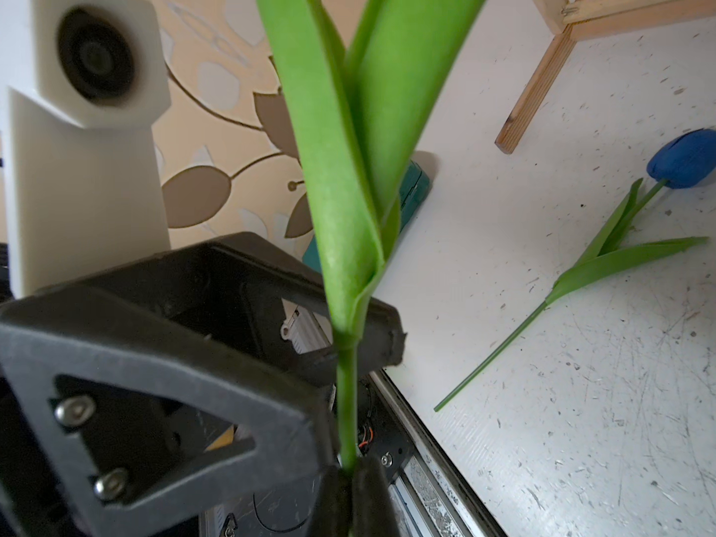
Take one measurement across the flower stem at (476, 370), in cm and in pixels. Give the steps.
Real size ≈ 15.6 cm
Edge pixels: (435, 411), (546, 303)
Size in the image = √((546 - 435)² + (411 - 303)²) = 155 px
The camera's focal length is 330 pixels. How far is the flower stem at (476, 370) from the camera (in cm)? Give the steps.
Depth = focal length · real size / size in the image = 330 · 15.6 / 155 = 33.2 cm
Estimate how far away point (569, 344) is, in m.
0.291
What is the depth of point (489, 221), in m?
0.396
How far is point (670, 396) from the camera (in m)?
0.233
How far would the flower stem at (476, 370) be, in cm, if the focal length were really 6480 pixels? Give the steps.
Depth = focal length · real size / size in the image = 6480 · 15.6 / 155 = 652.2 cm
